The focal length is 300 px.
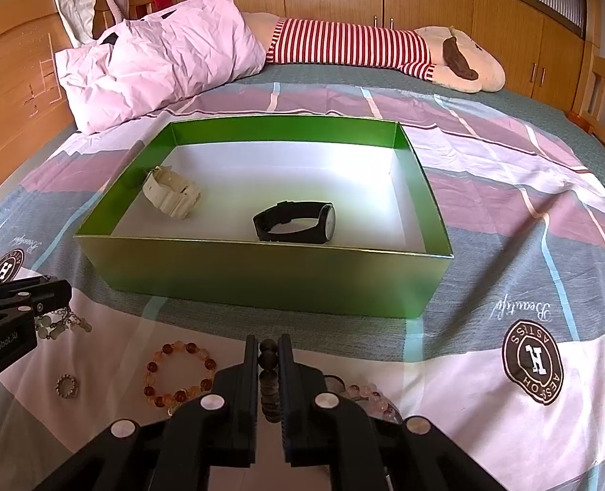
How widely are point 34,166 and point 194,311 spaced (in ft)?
1.988

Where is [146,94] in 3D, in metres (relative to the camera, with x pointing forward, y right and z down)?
(0.535, -0.335, -0.348)

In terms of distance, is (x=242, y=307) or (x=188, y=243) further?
(x=242, y=307)

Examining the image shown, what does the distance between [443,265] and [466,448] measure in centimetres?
12.7

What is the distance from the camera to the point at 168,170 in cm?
29.5

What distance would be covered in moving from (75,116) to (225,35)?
0.428 metres

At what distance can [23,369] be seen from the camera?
0.162m

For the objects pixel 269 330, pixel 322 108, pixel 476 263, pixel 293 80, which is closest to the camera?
pixel 269 330

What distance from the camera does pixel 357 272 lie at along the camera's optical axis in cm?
18.0

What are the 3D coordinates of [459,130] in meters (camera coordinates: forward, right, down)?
(0.489, 0.310, -0.227)

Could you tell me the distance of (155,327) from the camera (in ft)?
0.680

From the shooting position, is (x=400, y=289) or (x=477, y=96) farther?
(x=477, y=96)

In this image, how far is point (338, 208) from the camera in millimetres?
305

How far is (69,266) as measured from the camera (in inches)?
9.85

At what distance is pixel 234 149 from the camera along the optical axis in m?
0.342

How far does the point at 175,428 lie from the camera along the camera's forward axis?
0.059 metres

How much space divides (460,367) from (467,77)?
0.878 m

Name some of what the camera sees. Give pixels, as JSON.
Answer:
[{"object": "dark wooden bead bracelet", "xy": [268, 379]}]
